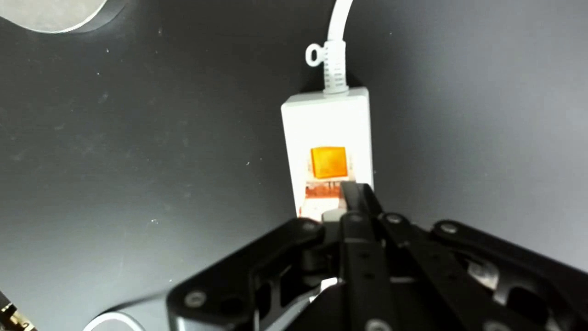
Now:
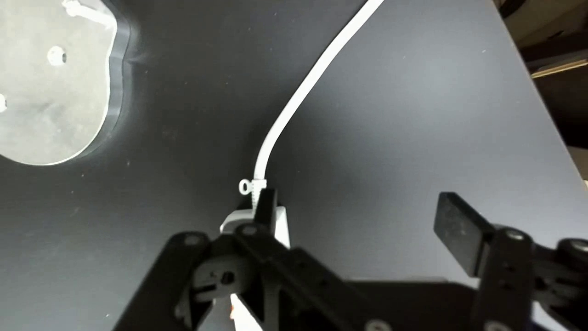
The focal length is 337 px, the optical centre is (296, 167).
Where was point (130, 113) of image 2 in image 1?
out of view
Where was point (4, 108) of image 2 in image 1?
out of view
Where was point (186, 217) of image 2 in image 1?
[235, 104]
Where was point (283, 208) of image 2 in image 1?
[364, 91]
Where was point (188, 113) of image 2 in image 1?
out of view
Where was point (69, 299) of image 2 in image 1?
[111, 202]
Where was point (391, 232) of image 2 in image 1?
[524, 125]
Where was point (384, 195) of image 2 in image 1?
[523, 66]
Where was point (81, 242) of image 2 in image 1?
[116, 136]
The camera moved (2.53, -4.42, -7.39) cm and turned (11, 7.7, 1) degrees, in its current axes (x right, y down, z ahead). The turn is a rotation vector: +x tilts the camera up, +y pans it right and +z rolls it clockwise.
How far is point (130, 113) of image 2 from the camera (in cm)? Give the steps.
In image 1: out of view, so can't triangulate
Depth by eye ≈ 30.0 cm
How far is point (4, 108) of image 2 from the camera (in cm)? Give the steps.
In image 1: out of view, so can't triangulate
Depth by eye ≈ 29.0 cm
